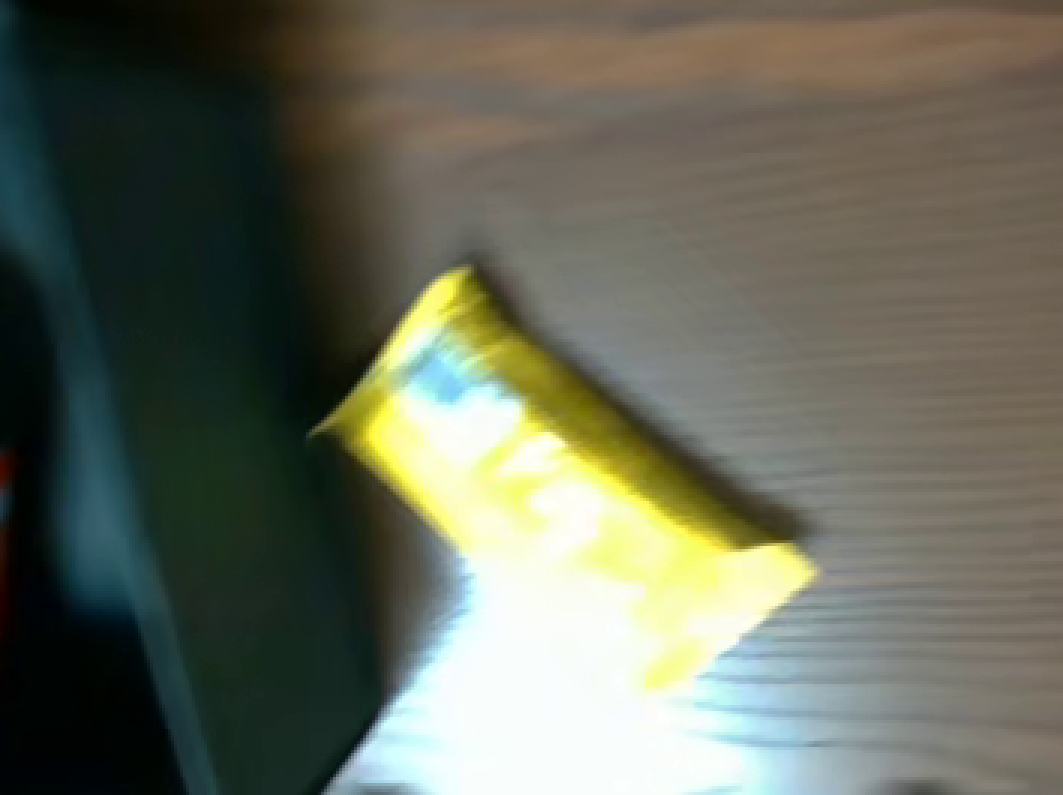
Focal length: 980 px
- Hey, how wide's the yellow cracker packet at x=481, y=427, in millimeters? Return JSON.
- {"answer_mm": 48}
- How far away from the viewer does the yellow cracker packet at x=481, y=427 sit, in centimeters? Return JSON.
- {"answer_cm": 24.1}
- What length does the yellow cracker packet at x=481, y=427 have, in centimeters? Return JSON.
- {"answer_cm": 11.6}
